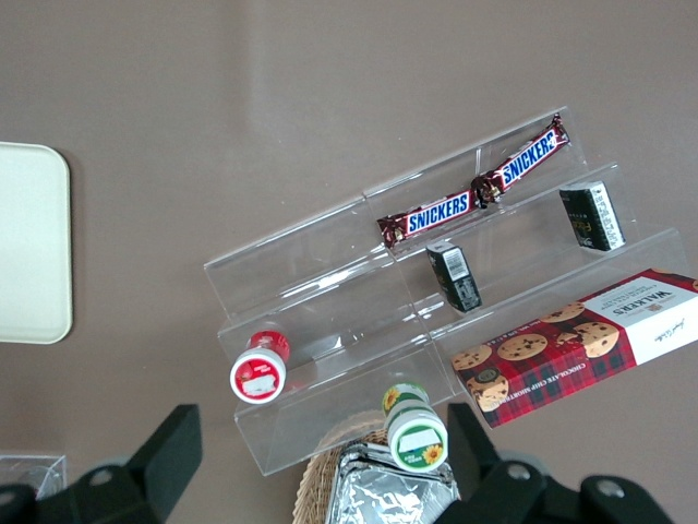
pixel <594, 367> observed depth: 15.0 inches
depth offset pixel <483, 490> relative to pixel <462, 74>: -18.6 inches
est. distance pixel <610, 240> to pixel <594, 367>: 6.1 inches
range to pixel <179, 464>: 5.0 inches
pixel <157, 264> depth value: 22.6 inches
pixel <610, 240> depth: 18.4 inches
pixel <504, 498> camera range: 3.7 inches
